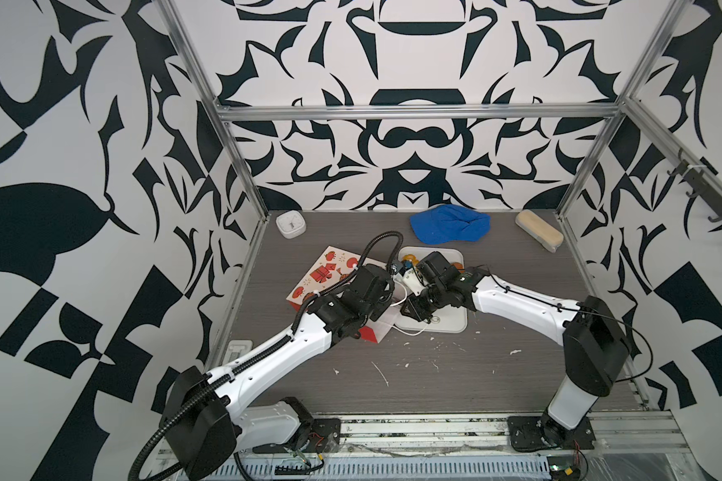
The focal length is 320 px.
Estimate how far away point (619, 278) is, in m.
0.96
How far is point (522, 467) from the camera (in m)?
0.71
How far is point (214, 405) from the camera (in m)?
0.40
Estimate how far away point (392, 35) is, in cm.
81.4
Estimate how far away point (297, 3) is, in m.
0.75
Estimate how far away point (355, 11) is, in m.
0.77
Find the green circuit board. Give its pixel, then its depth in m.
(564, 472), 0.711 m
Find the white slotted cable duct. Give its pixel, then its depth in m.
(231, 469), 0.712 m
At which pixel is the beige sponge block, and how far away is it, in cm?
(551, 239), 111.4 cm
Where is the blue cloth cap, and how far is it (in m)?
(450, 224), 1.140 m
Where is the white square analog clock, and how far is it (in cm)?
(292, 224), 114.3 cm
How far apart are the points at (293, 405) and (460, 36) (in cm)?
95.9
